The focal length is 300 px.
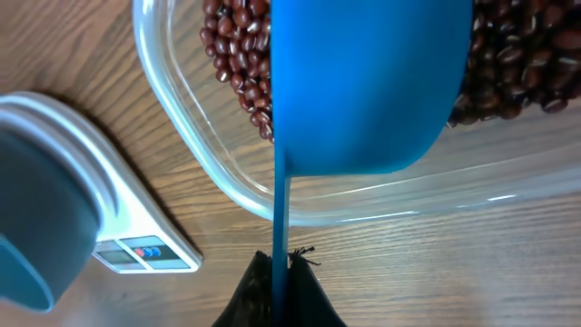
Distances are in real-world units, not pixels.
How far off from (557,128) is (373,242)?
0.128 metres

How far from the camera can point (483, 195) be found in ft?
0.565

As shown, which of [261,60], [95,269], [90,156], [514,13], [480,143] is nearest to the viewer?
[514,13]

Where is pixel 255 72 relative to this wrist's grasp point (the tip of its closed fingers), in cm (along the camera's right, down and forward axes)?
(-1.3, -7.3, 2.9)

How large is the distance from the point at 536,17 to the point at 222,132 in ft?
0.575

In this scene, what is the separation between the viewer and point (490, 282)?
203 millimetres

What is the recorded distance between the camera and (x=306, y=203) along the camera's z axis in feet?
0.728

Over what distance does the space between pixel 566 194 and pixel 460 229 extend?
0.185ft

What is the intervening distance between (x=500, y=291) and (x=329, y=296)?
13.5cm

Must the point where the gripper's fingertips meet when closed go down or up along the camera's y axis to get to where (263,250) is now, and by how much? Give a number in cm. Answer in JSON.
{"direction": "down", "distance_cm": 4.5}

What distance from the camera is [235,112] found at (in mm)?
199

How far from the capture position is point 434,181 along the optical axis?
17.8 centimetres

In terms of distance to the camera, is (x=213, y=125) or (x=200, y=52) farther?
(x=213, y=125)

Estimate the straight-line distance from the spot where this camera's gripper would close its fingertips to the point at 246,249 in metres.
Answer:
0.193

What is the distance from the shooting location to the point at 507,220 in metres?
0.175

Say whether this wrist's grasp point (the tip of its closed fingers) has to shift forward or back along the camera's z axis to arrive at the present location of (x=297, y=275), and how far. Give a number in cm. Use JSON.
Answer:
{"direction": "back", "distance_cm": 2.0}

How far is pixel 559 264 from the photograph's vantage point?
17.9 cm

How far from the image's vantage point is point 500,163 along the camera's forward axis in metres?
0.159

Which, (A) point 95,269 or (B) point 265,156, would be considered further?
(A) point 95,269

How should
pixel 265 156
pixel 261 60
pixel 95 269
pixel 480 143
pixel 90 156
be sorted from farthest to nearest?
pixel 95 269, pixel 90 156, pixel 265 156, pixel 480 143, pixel 261 60

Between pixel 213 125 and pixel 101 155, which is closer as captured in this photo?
pixel 213 125

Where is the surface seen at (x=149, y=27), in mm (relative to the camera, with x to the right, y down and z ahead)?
(-49, -48, 104)

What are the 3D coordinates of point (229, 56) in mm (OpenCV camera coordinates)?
(-25, -45, 124)

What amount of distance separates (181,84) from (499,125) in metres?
0.193

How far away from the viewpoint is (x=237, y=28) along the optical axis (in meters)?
0.117

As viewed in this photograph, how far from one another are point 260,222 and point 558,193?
0.196 m

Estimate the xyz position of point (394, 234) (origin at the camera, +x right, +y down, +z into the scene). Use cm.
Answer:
(7.6, 5.2, 21.0)
